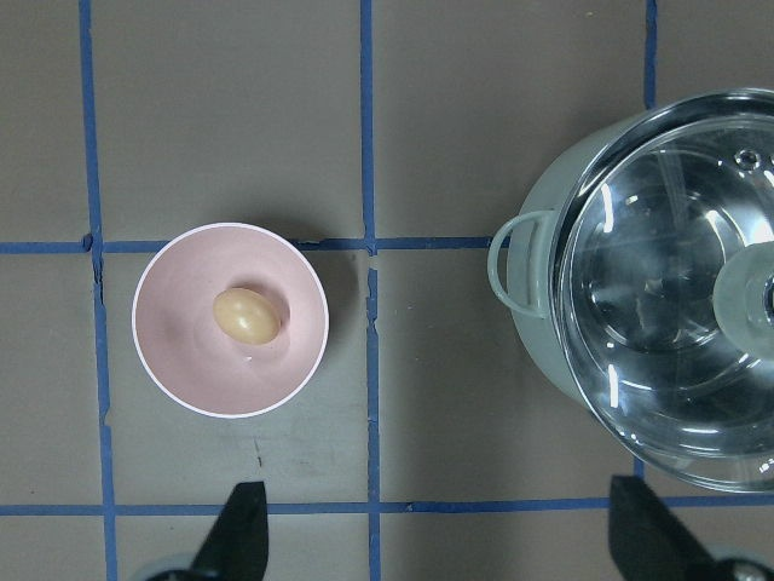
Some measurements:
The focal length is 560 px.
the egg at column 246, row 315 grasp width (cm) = 5.9
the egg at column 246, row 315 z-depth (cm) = 45.5
